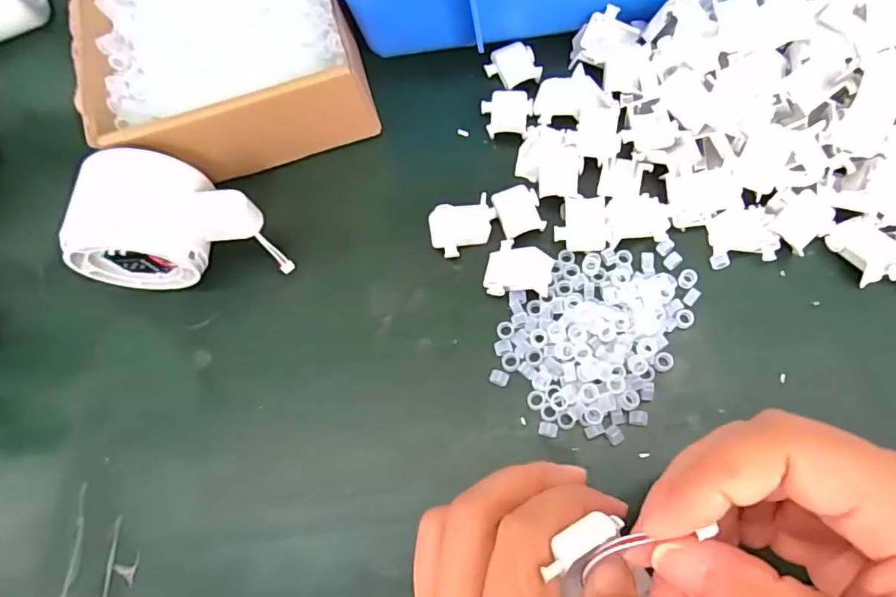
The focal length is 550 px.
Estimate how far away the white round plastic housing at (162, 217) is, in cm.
27.4
